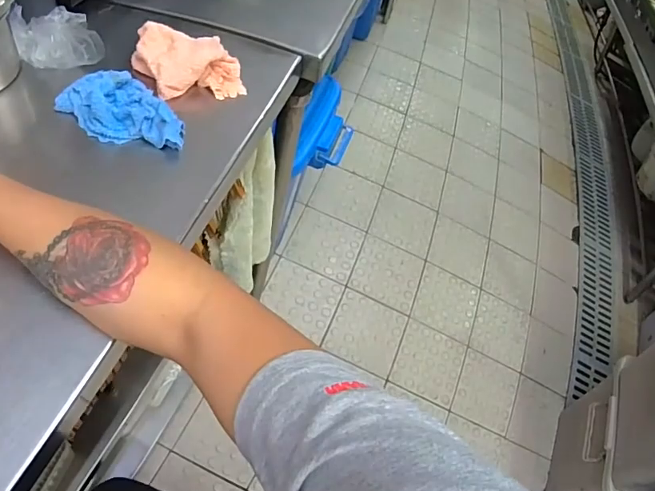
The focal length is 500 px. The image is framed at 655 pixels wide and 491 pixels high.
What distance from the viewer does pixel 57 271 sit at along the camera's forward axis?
30.1cm

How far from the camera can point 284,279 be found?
4.455ft

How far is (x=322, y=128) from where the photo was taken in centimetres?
93.2

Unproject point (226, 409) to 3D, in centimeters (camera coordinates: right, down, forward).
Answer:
(-5.6, 9.8, 27.9)

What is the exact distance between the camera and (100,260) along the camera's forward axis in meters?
0.305

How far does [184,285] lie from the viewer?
0.312 metres

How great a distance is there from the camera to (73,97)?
434 millimetres

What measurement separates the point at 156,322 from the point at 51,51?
36.6 centimetres

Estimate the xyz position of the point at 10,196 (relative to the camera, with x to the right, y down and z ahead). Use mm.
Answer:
(-228, -38, 307)

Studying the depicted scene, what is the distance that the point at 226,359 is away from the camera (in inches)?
11.29

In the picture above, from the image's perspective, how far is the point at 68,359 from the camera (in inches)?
12.64

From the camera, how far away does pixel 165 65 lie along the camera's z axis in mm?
469

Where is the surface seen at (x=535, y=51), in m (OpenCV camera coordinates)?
(1.222, -0.999, 2.399)
